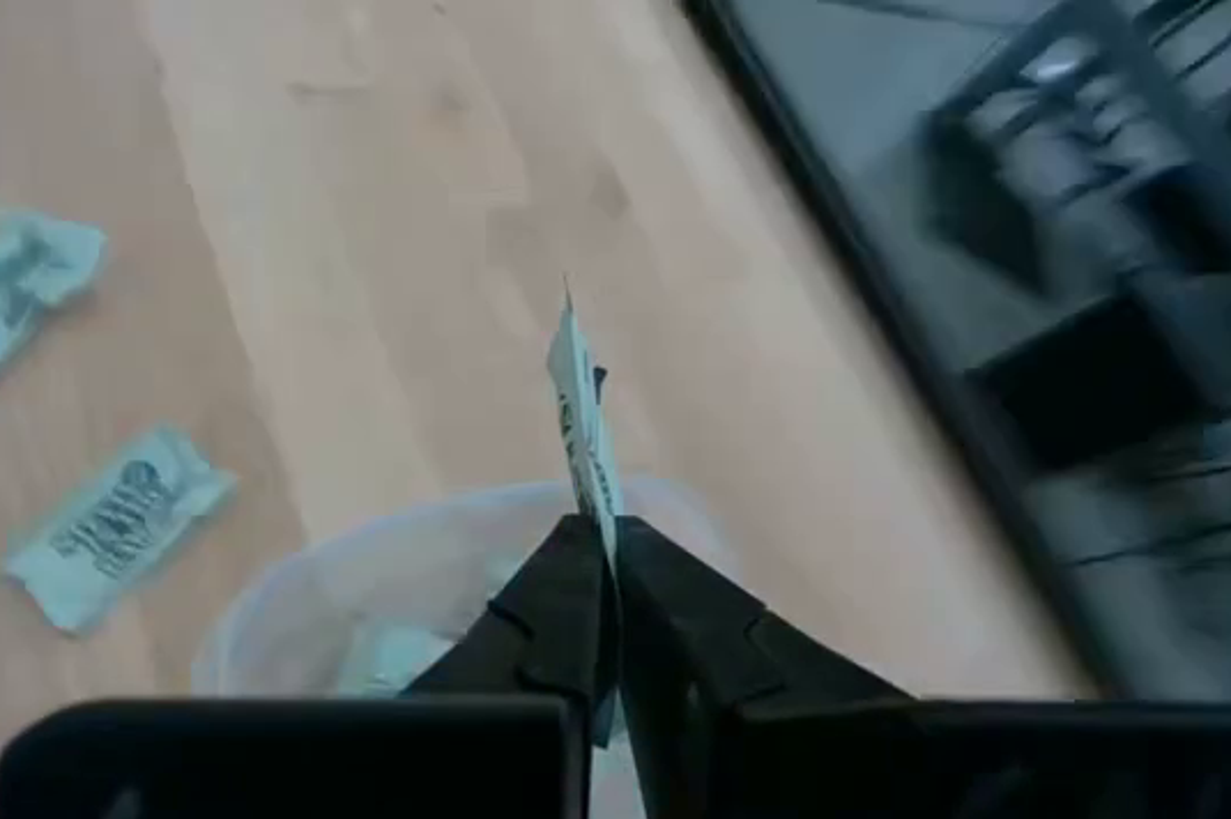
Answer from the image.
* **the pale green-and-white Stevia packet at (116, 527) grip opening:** 2.8 centimeters.
